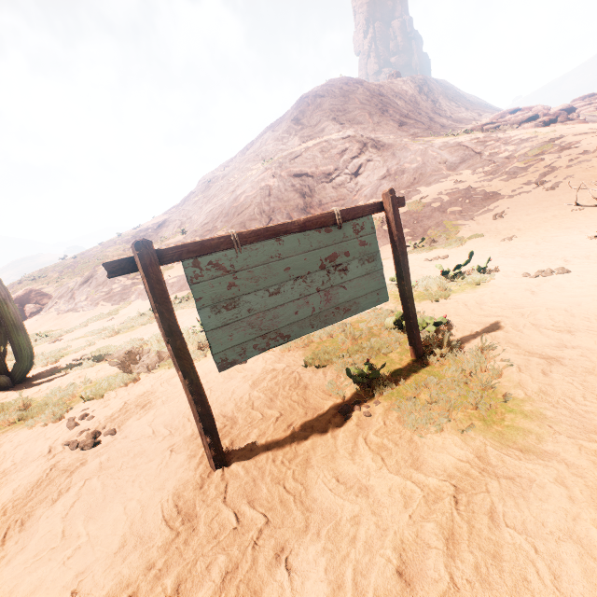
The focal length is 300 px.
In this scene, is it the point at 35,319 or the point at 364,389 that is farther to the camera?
the point at 35,319

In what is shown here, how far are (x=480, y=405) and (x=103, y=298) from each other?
2711 centimetres

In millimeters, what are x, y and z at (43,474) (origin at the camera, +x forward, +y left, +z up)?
(3363, 2875, -1981)

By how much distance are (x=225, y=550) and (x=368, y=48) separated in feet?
327

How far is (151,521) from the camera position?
243 cm

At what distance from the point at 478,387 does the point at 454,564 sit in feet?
6.13

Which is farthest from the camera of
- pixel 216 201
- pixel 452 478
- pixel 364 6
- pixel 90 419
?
pixel 364 6

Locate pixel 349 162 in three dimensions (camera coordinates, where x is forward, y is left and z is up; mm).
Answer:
(25812, -4396, 11737)

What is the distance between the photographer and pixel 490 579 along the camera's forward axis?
1.61 meters

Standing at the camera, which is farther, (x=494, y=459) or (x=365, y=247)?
(x=365, y=247)

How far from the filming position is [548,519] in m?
1.81

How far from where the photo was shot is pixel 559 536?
172cm

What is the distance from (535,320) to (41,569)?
605 cm

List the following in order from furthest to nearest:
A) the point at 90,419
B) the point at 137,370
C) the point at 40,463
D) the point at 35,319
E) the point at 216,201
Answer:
1. the point at 216,201
2. the point at 35,319
3. the point at 137,370
4. the point at 90,419
5. the point at 40,463

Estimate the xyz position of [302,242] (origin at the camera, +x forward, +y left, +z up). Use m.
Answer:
(3.31, -0.05, 0.63)

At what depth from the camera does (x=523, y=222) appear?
1270 cm

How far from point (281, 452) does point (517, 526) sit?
6.16ft

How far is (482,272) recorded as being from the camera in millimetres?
7523

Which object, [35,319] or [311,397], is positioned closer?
[311,397]

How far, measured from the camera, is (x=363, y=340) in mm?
5207

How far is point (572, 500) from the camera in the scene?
189 cm

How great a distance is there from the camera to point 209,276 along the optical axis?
2.86 m

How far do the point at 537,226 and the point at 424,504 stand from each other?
527 inches
